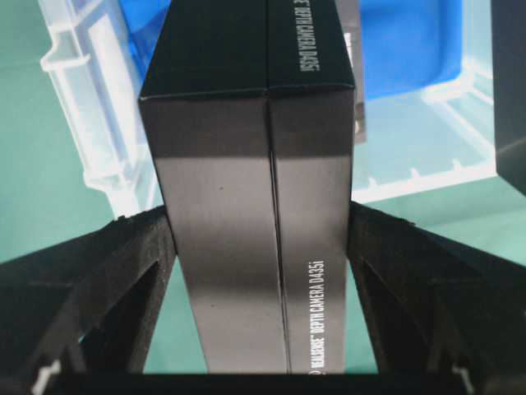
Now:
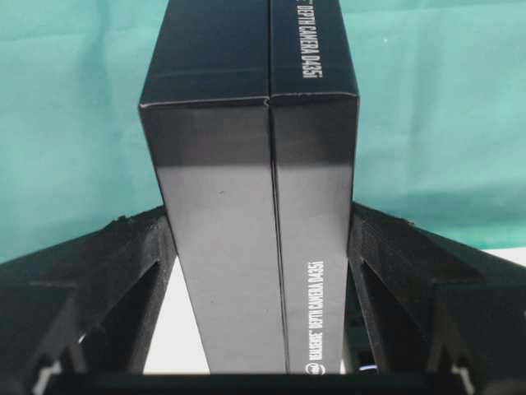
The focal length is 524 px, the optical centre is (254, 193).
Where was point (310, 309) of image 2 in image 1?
moved
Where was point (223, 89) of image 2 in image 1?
moved
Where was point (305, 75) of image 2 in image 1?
moved
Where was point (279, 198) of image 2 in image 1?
moved
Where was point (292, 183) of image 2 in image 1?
moved
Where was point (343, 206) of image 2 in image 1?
moved
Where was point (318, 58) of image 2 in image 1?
moved
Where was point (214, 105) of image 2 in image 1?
moved
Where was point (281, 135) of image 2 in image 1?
moved
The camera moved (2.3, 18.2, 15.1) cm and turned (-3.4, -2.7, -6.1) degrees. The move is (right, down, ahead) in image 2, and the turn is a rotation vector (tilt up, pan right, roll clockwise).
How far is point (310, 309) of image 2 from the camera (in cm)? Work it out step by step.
In image 1: it moved, so can't triangulate
Depth by eye ≈ 16.6 cm
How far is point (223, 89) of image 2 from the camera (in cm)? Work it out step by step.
In image 1: it moved, so can't triangulate
Depth by eye ≈ 11.7 cm
